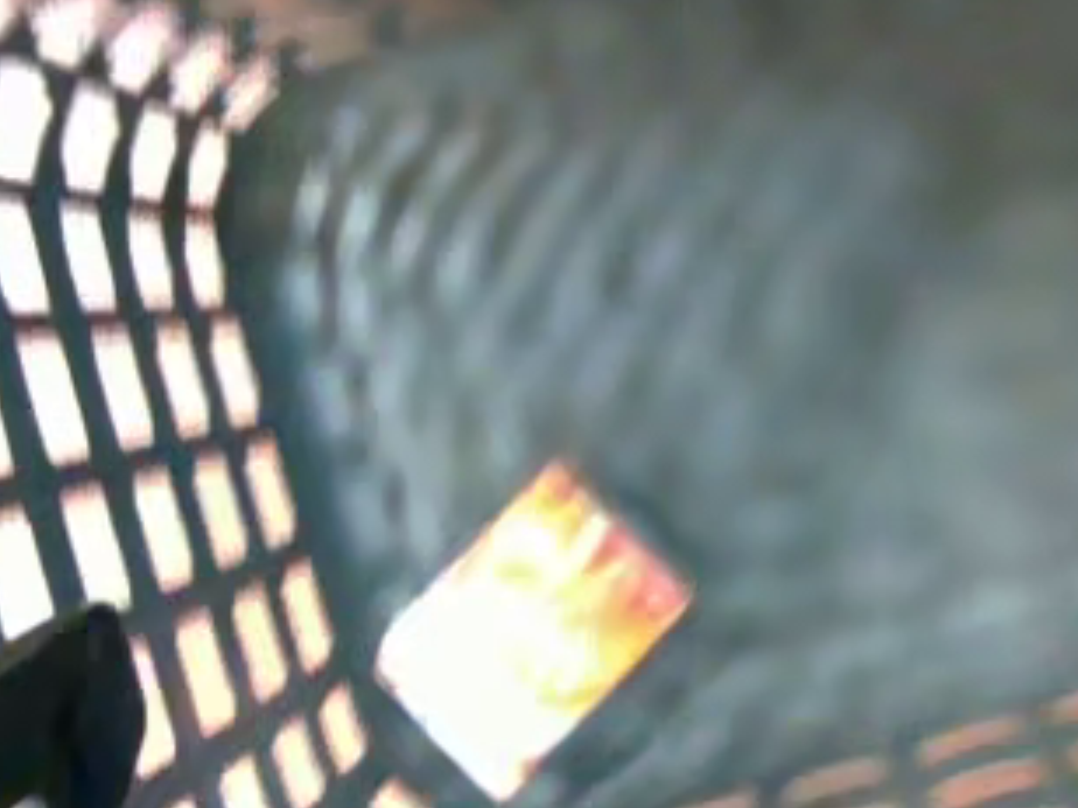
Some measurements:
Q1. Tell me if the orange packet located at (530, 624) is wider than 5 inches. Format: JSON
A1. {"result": false}

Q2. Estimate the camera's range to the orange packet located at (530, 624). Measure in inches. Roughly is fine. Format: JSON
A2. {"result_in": 12}

